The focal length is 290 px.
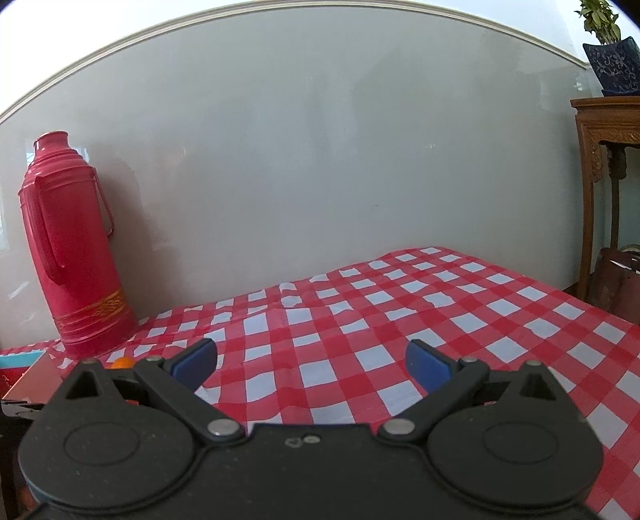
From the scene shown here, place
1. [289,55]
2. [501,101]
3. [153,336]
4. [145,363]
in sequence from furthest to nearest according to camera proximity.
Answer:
1. [501,101]
2. [289,55]
3. [153,336]
4. [145,363]

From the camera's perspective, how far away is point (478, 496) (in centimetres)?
3.3

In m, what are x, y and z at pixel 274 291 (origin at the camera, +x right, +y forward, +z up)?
(-0.064, 0.491, -0.033)

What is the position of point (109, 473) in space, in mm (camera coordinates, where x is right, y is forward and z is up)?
(-37, 35, -37)

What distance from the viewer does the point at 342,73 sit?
0.460 metres

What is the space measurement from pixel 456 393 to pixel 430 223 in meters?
0.548

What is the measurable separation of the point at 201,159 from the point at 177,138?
0.206 ft

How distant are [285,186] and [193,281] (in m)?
0.235

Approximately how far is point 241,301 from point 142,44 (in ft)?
1.759

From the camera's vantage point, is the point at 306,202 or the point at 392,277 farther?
the point at 306,202

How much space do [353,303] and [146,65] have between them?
0.557 meters

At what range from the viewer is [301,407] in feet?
0.725

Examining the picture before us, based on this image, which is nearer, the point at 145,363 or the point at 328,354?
the point at 145,363

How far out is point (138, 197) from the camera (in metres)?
0.452

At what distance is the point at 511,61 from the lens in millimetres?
495

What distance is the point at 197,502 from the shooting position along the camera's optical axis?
35 mm

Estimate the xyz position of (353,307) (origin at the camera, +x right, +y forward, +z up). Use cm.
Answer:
(5.2, 38.2, -4.6)

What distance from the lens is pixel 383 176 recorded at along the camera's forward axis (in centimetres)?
52.3

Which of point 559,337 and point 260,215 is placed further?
point 260,215

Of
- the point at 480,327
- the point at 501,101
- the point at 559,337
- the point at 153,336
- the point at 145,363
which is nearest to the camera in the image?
the point at 145,363

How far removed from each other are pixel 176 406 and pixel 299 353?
246 mm

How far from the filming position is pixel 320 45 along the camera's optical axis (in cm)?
43.9

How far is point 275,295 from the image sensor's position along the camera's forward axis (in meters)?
0.472
